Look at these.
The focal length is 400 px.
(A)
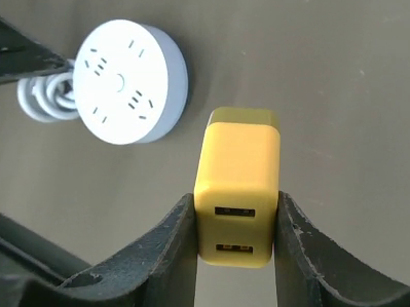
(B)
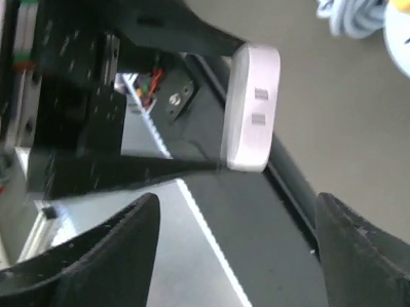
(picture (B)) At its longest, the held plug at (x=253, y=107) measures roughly 6.4 cm.
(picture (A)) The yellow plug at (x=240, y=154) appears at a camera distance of 13.4 cm.
